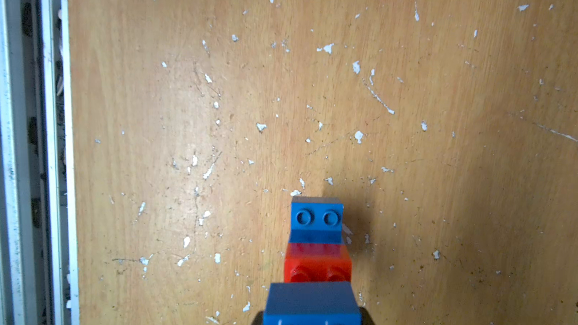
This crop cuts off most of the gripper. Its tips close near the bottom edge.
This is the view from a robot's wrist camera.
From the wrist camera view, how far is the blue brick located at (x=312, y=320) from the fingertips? It measures 24 millimeters.
